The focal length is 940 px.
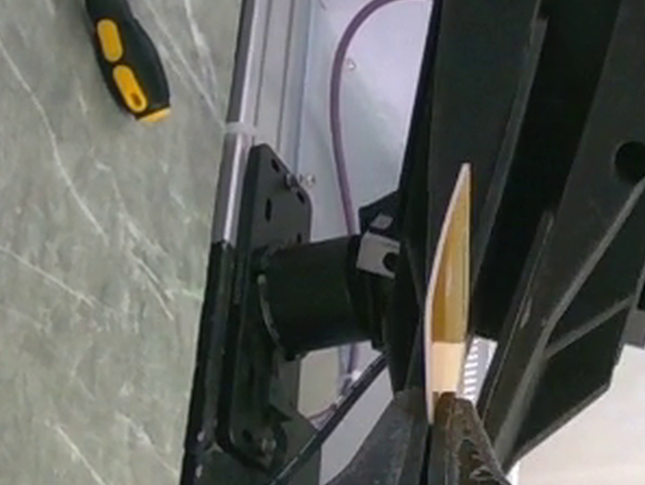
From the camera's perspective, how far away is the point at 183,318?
494 millimetres

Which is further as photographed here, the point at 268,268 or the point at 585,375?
the point at 268,268

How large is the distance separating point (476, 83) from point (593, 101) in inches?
0.98

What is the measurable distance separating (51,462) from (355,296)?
7.60 inches

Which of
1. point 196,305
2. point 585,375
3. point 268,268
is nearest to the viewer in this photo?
point 585,375

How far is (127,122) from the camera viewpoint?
48.8cm

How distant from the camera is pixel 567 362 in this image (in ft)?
0.703

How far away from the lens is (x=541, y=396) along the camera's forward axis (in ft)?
0.672

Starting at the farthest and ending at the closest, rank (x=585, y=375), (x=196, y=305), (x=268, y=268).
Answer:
1. (x=268, y=268)
2. (x=196, y=305)
3. (x=585, y=375)

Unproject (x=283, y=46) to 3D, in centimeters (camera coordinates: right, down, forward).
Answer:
(-2.3, -13.5, 67.6)

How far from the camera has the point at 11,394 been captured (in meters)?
0.377

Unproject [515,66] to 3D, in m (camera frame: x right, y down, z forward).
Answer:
(0.041, -0.037, 0.195)

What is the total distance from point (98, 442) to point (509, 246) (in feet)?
0.900

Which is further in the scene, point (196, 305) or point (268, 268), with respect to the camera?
point (268, 268)

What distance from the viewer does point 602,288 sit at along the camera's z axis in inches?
8.37

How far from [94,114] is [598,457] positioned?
2113mm

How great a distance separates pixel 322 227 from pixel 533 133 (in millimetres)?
486

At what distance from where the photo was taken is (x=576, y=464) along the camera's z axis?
2.368m

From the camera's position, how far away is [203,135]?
1.816ft

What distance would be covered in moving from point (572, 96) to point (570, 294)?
0.142 ft

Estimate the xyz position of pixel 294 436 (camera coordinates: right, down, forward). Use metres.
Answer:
(-0.014, 0.113, 0.552)

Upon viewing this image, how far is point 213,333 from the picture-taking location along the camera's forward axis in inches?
20.28
